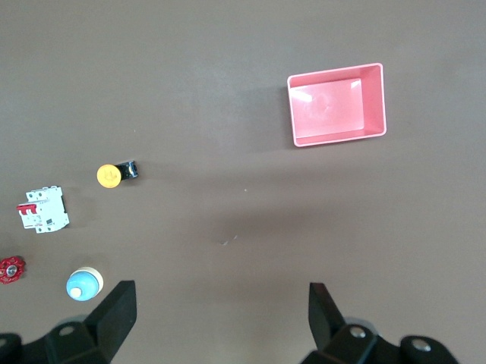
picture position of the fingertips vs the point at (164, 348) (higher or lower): higher
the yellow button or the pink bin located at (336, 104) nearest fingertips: the yellow button
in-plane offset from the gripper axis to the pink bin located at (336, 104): right 175 mm, then up 156 mm
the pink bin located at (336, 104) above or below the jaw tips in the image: above
